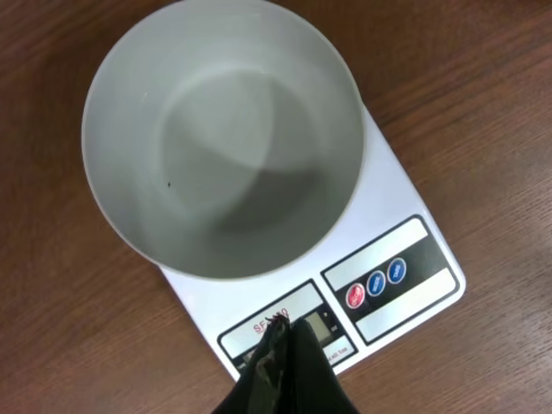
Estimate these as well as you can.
- the surface at (91,62) depth: 9.8 in
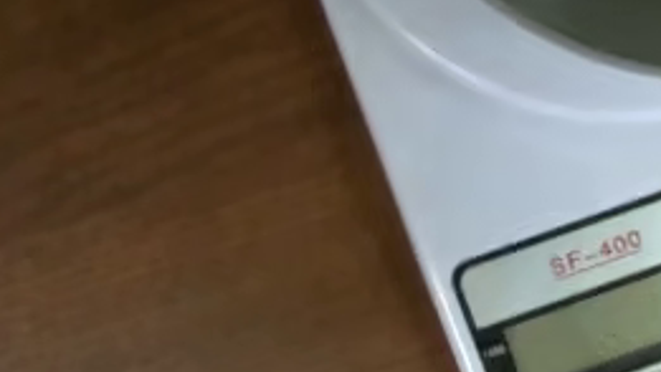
- the surface at (277,13) depth: 8.4 in
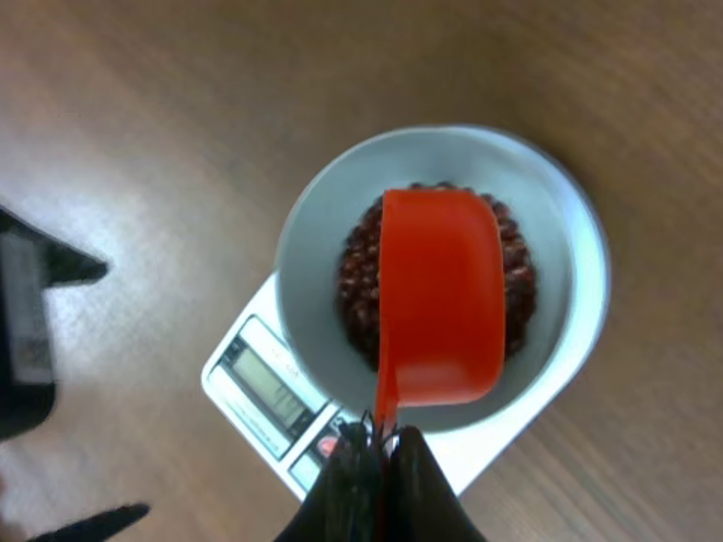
- the surface at (317,256) depth: 9.0 in
